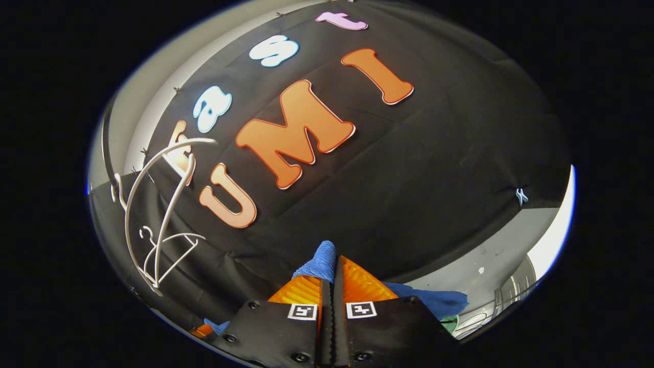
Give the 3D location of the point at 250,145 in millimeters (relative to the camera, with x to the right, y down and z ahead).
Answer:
(-285, -177, 538)

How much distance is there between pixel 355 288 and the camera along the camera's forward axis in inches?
3.47

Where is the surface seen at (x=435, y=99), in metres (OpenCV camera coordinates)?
(0.429, -0.403, 0.463)

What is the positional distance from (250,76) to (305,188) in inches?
22.74

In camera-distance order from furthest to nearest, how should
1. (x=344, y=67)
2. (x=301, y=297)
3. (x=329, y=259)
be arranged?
(x=344, y=67) → (x=329, y=259) → (x=301, y=297)

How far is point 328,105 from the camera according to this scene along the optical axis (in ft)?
1.642

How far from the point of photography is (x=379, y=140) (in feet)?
1.756

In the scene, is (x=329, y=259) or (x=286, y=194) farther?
(x=286, y=194)

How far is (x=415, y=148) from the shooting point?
53.6cm

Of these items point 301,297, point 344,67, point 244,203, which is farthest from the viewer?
point 244,203

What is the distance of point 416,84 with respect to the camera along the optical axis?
1.479 feet

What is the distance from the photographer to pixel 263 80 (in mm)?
468

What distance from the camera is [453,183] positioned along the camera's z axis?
57.8 cm

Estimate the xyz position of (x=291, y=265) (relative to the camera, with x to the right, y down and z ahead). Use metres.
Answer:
(-0.192, 0.459, 0.758)

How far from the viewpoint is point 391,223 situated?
0.655m

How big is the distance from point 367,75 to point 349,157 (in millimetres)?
368

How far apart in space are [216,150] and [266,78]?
0.377m

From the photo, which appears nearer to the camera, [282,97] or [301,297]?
[301,297]

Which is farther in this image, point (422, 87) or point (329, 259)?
point (422, 87)

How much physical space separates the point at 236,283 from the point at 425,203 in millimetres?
1031

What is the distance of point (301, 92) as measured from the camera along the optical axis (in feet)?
1.592

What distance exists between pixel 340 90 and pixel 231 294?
115.8 centimetres

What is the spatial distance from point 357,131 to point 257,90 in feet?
1.398
